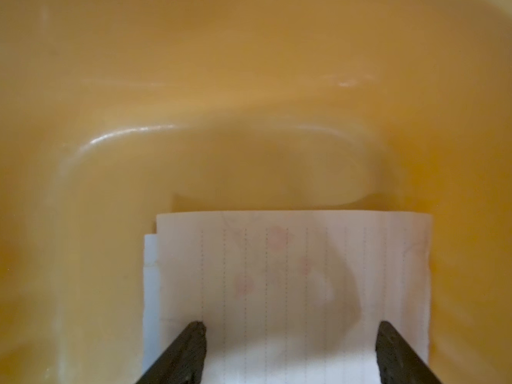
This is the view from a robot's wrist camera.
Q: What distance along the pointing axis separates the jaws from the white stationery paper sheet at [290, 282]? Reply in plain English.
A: To be level with the white stationery paper sheet at [290, 282], the gripper must still advance 1.3 centimeters.
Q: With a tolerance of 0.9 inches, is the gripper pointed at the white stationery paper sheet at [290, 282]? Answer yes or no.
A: yes
